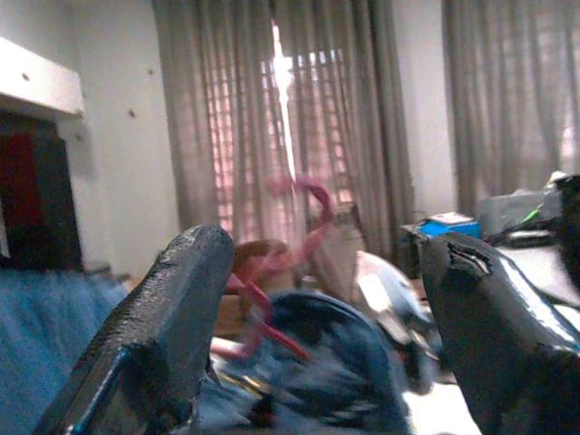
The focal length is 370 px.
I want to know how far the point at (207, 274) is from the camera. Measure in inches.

Approximately 3.2 in

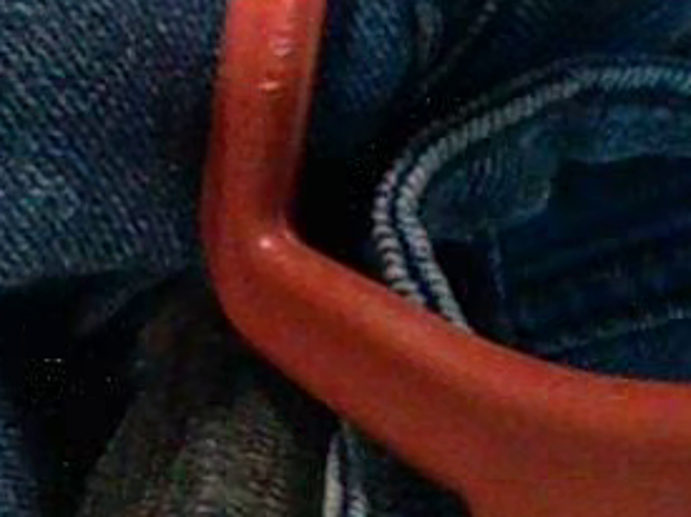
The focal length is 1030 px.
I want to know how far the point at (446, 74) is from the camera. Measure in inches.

Approximately 2.9 in

